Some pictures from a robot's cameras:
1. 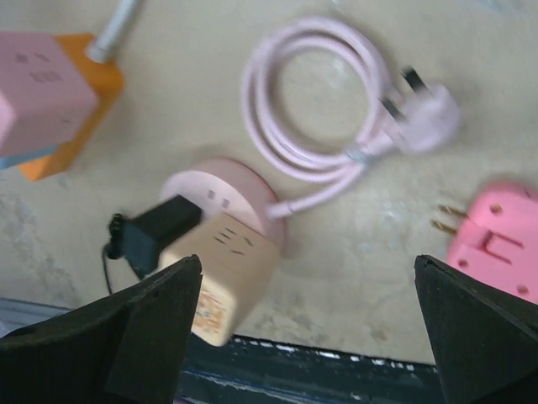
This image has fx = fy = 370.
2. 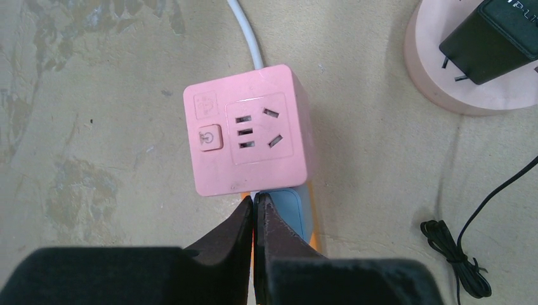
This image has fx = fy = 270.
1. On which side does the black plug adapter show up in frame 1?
left
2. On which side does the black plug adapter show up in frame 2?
right
